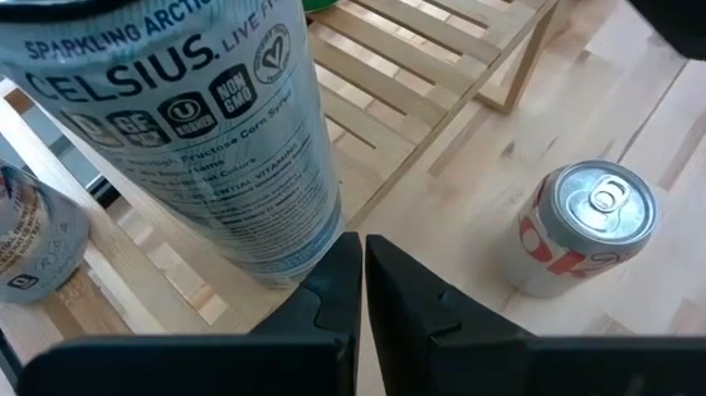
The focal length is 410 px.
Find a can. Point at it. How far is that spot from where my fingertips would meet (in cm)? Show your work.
Where the fingertips would meet: pixel (363, 250), depth ≈ 11.0 cm
Can: pixel (583, 225), depth ≈ 22.8 cm
Forward = object depth − fingertip depth = 22.8 − 11.0 = 11.8 cm
Right of the fingertips ≈ 13.5 cm
Down from the fingertips ≈ 0.7 cm
Total distance = √(forward² + right² + down²) = √(11.8² + 13.5² + 0.7²) = 17.9 cm
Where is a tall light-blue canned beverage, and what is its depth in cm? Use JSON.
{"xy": [147, 38], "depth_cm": 5.5}
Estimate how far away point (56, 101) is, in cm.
6.3
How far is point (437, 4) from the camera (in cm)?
25.6
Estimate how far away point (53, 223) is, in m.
0.184
